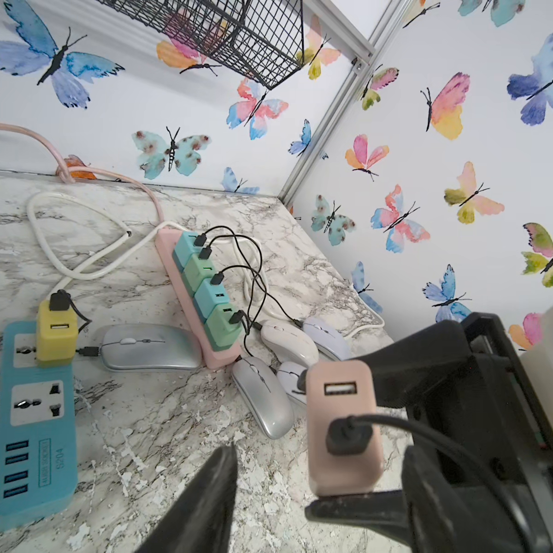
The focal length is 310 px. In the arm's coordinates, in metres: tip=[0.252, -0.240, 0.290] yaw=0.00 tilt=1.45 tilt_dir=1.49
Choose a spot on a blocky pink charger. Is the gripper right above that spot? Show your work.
Blocky pink charger: at (344, 473)
Where the gripper would land: below the picture
Offset right in the picture: about 0.018 m
Offset up in the picture: about 0.003 m
Picture right, in the arm's axes = (cos(yaw), sin(yaw)) = (cos(0.00), sin(0.00)) = (1.000, 0.000)
Picture up, in the arm's axes = (-sin(yaw), cos(yaw)) = (0.000, 1.000)
Move = offset right * picture right + offset up * picture up = 0.018 * (1.000, 0.000) + 0.003 * (0.000, 1.000) = (0.018, 0.003) m
Goal = tip + move = (0.252, -0.240) + (0.018, 0.003) = (0.270, -0.237) m
Length of the move = sqrt(0.018^2 + 0.003^2) = 0.018 m
Lined up (within 0.02 m)? 0.018 < 0.02, so yes
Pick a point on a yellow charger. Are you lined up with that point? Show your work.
Yellow charger: at (56, 335)
Where the gripper would land: below the picture
Offset right in the picture: about -0.132 m
Offset up in the picture: about 0.142 m
Picture right, in the arm's axes = (cos(yaw), sin(yaw)) = (cos(0.00), sin(0.00)) = (1.000, 0.000)
Picture up, in the arm's axes = (-sin(yaw), cos(yaw)) = (0.000, 1.000)
Move = offset right * picture right + offset up * picture up = -0.132 * (1.000, 0.000) + 0.142 * (0.000, 1.000) = (-0.132, 0.142) m
Goal = tip + move = (0.252, -0.240) + (-0.132, 0.142) = (0.120, -0.098) m
Length of the move = sqrt((-0.132)^2 + 0.142^2) = 0.194 m
Lined up (within 0.02 m)? 0.194 >= 0.02, so no
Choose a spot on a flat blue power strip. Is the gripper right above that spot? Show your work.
Flat blue power strip: at (35, 430)
Where the gripper would land: below the picture
Offset right in the picture: about -0.111 m
Offset up in the picture: about 0.092 m
Picture right, in the arm's axes = (cos(yaw), sin(yaw)) = (cos(0.00), sin(0.00)) = (1.000, 0.000)
Picture up, in the arm's axes = (-sin(yaw), cos(yaw)) = (0.000, 1.000)
Move = offset right * picture right + offset up * picture up = -0.111 * (1.000, 0.000) + 0.092 * (0.000, 1.000) = (-0.111, 0.092) m
Goal = tip + move = (0.252, -0.240) + (-0.111, 0.092) = (0.141, -0.148) m
Length of the move = sqrt((-0.111)^2 + 0.092^2) = 0.144 m
Lined up (within 0.02 m)? 0.144 >= 0.02, so no
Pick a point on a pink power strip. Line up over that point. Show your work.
Pink power strip: at (193, 297)
Where the gripper would land: below the picture
Offset right in the picture: about -0.046 m
Offset up in the picture: about 0.293 m
Picture right, in the arm's axes = (cos(yaw), sin(yaw)) = (cos(0.00), sin(0.00)) = (1.000, 0.000)
Picture up, in the arm's axes = (-sin(yaw), cos(yaw)) = (0.000, 1.000)
Move = offset right * picture right + offset up * picture up = -0.046 * (1.000, 0.000) + 0.293 * (0.000, 1.000) = (-0.046, 0.293) m
Goal = tip + move = (0.252, -0.240) + (-0.046, 0.293) = (0.206, 0.053) m
Length of the move = sqrt((-0.046)^2 + 0.293^2) = 0.297 m
Lined up to begin with (within 0.02 m)? 0.297 >= 0.02, so no
